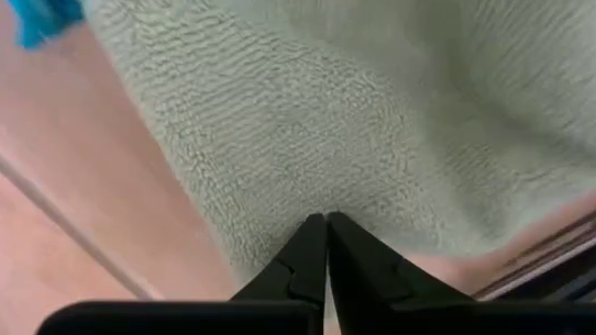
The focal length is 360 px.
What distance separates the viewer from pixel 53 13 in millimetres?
129

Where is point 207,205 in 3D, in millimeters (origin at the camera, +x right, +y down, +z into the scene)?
(-27, 11, 104)

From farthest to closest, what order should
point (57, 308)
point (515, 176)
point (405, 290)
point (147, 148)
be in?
point (57, 308) → point (147, 148) → point (515, 176) → point (405, 290)

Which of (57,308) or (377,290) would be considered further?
(57,308)

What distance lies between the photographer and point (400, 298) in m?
0.059

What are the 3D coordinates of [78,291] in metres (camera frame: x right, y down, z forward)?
(-0.113, 0.064, 0.178)

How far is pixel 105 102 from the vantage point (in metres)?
0.145

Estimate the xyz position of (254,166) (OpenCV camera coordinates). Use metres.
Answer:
(-0.013, 0.000, 0.107)

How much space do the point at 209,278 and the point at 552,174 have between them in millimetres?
155

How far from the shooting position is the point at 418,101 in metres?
0.121

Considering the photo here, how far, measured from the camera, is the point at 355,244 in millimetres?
83

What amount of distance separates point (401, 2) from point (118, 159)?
0.130m

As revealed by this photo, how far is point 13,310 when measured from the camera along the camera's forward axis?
17.8cm

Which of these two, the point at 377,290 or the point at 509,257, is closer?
the point at 377,290

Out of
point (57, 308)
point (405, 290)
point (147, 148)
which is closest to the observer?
point (405, 290)

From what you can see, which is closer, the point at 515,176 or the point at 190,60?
the point at 190,60

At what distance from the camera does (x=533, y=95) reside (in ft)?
0.367

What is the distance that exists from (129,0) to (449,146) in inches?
4.20

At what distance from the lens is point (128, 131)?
0.494 ft

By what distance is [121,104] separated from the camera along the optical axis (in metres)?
0.146

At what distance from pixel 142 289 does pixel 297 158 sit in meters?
0.126
